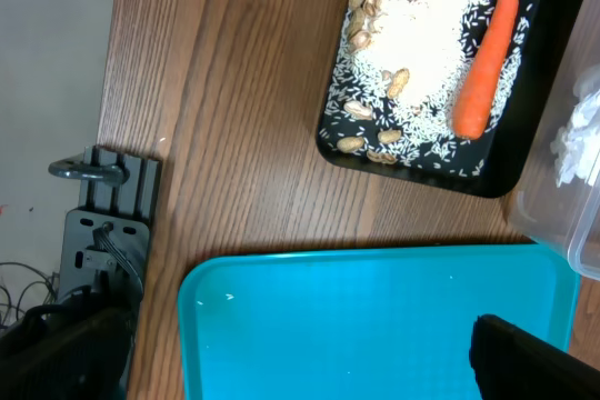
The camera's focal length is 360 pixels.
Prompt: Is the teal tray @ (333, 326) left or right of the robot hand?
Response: Right

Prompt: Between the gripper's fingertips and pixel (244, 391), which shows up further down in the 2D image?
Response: Pixel (244, 391)

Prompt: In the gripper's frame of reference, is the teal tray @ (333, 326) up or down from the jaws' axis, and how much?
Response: Down 21.2 cm

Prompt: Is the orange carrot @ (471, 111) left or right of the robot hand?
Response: Right

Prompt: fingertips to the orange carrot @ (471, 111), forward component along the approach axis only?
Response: 24.3 cm

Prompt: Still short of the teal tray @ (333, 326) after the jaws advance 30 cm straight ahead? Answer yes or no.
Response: No

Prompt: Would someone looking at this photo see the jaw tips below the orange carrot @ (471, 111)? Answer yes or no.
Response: Yes

